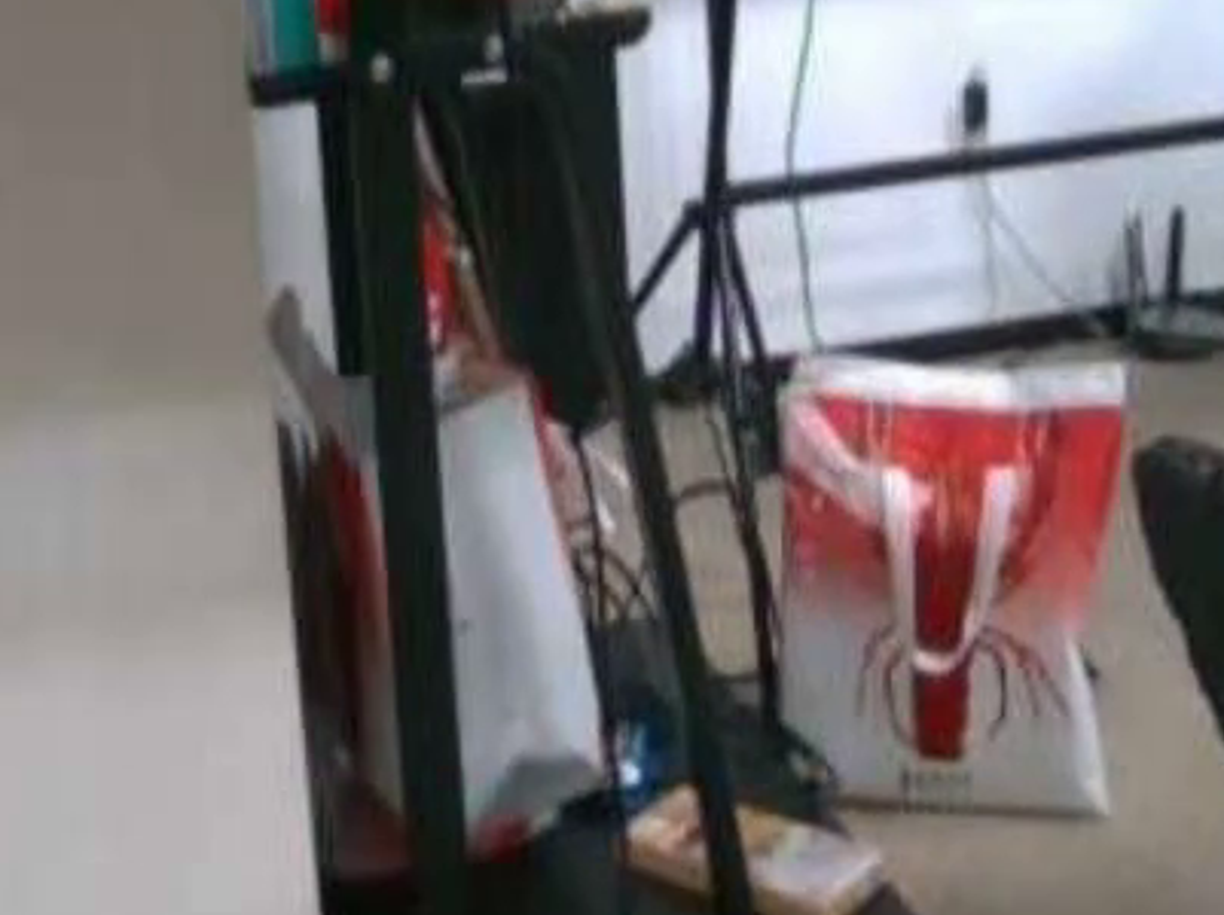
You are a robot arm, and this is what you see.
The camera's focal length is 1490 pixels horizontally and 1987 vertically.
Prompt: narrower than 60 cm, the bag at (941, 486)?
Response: yes

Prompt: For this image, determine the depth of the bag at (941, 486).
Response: I'd say 52.4 in.

